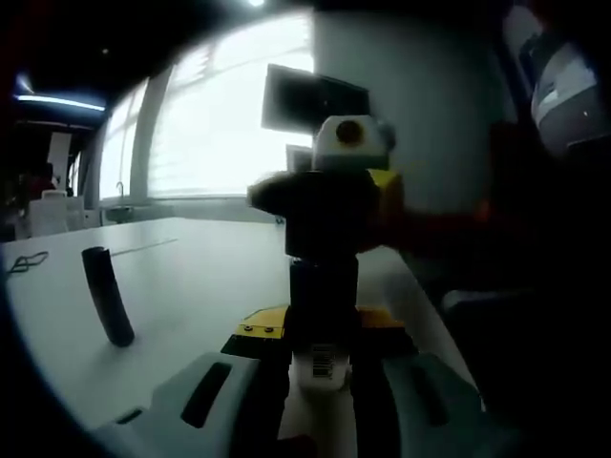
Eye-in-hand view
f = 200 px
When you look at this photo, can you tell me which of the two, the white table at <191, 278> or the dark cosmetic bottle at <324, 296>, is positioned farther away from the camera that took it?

the white table

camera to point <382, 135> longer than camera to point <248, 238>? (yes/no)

no

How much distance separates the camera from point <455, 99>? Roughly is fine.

90 cm

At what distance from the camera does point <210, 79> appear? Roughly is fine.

136 cm

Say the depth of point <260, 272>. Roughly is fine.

31 cm

